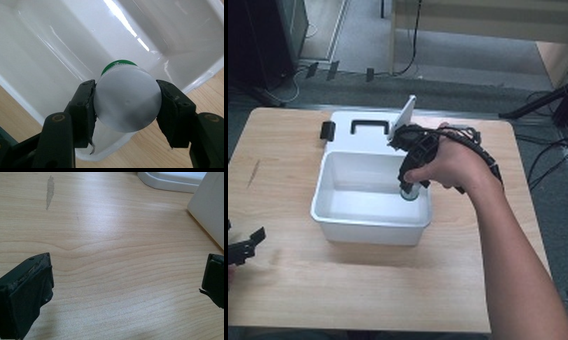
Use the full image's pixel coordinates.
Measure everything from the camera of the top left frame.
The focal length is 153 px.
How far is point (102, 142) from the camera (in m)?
0.158
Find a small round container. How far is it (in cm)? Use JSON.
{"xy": [126, 98], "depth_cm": 8.3}
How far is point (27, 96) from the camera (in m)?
0.147
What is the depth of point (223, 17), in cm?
12.0
